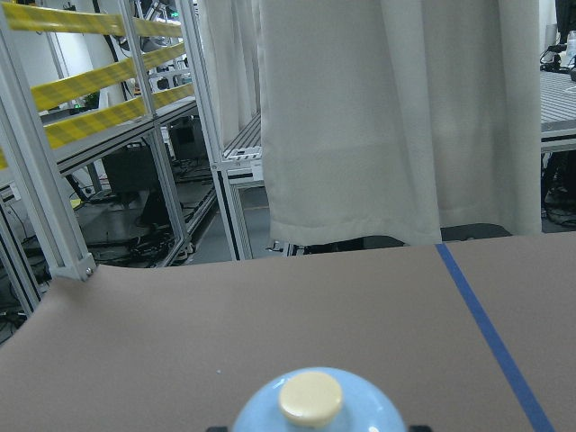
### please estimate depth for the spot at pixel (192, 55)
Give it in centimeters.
94.3 cm

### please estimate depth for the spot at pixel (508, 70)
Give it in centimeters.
82.5 cm

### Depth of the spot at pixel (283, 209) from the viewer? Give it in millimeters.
1047 mm

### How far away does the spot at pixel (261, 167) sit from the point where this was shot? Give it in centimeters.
104.0 cm

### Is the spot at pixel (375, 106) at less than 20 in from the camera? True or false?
false

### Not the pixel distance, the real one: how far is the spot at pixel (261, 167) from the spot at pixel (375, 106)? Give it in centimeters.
30.8 cm

